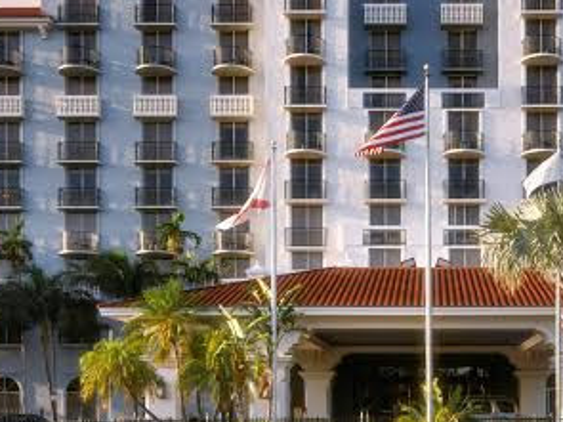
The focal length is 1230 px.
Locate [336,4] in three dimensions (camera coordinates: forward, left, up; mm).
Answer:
(66754, -3002, 11275)

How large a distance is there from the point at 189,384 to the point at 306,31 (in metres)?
35.5

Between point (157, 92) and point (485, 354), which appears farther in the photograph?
point (157, 92)

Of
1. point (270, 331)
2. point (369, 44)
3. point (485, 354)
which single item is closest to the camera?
point (270, 331)

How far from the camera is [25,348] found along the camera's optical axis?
228 ft

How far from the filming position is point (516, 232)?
32.7 m

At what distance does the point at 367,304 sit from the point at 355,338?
10.8 metres

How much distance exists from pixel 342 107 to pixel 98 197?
1468cm

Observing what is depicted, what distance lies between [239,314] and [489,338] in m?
16.2

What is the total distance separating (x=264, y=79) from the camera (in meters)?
68.6

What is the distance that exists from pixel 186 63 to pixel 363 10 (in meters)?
10.6

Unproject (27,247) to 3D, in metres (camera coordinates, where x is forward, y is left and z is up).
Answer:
(68.23, 13.62, -1.91)

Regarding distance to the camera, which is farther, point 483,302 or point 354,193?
point 354,193

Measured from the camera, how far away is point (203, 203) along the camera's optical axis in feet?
228

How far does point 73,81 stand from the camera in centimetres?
7110

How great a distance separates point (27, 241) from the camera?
226 feet

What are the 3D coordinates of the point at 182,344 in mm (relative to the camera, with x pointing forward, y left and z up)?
(36559, 2860, -3877)

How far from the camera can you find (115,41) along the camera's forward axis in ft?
232

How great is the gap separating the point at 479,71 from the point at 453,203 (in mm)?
7613

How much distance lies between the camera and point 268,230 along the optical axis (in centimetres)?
6688

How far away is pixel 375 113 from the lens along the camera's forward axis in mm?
66695

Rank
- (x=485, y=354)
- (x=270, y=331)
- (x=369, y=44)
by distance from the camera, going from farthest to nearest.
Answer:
(x=369, y=44), (x=485, y=354), (x=270, y=331)

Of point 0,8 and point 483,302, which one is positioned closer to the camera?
point 483,302
